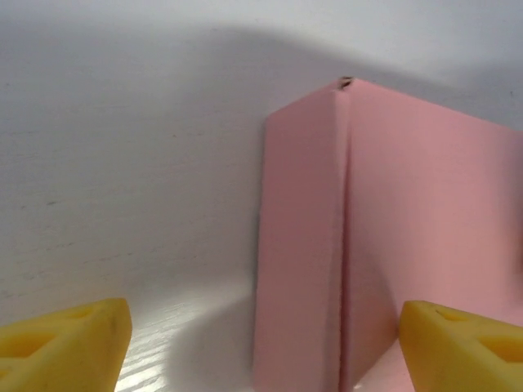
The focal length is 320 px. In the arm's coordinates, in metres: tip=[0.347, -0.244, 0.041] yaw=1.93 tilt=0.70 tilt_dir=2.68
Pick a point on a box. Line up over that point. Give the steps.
Box: pixel (409, 212)
Going straight down, the gripper lands at: (228, 292)
Error right in the image: about 0.041 m
Error up in the image: about 0.029 m
Image right, in the arm's axes = (cos(yaw), sin(yaw)) = (cos(1.93), sin(1.93)) = (-0.352, 0.936)
Image up, in the arm's axes = (-sin(yaw), cos(yaw)) = (-0.936, -0.352)
Move = error right * image right + error up * image up = 0.041 * (-0.352, 0.936) + 0.029 * (-0.936, -0.352) = (-0.042, 0.028) m
Goal = tip + move = (0.347, -0.244) + (-0.042, 0.028) = (0.305, -0.216) m
Length of the move = sqrt((-0.042)^2 + 0.028^2) = 0.050 m
Already lined up (within 0.02 m)? 0.050 >= 0.02, so no
